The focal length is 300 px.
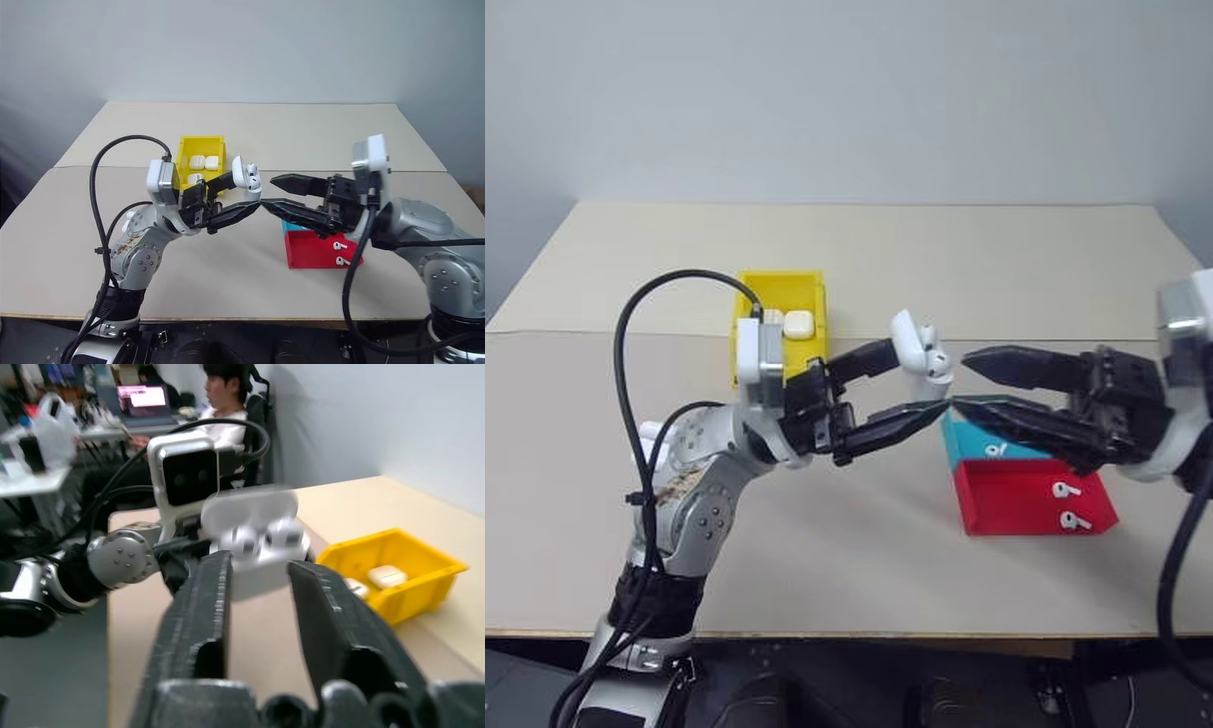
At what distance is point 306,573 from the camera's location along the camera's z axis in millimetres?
84

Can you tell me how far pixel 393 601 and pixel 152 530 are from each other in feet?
0.94

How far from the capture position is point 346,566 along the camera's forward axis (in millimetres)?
430

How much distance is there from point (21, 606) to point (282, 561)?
0.27 metres

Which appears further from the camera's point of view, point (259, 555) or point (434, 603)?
point (434, 603)

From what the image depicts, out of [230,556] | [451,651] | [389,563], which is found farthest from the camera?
[389,563]

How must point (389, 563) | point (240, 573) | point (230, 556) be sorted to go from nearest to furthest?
point (230, 556), point (240, 573), point (389, 563)

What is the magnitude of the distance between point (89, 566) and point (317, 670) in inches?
10.83

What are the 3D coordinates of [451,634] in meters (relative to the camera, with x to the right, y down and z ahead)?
(0.272, 0.112, 0.379)

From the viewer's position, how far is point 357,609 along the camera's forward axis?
2.71 inches

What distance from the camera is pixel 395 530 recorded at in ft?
1.51

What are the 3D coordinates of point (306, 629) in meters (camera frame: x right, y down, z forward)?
(0.018, 0.022, 0.079)

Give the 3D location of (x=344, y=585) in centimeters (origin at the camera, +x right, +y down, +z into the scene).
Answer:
(2.7, 1.0, 7.7)

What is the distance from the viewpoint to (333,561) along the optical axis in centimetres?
41.6

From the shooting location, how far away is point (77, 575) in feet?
0.96

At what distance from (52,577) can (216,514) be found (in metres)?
0.24

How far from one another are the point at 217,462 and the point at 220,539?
0.328 feet

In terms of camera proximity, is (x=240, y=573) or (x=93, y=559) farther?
(x=93, y=559)

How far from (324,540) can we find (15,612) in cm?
49.0

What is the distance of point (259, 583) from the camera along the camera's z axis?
157 millimetres

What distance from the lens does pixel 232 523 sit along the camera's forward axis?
14.2cm

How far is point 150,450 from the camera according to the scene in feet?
0.67

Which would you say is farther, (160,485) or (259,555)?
(160,485)
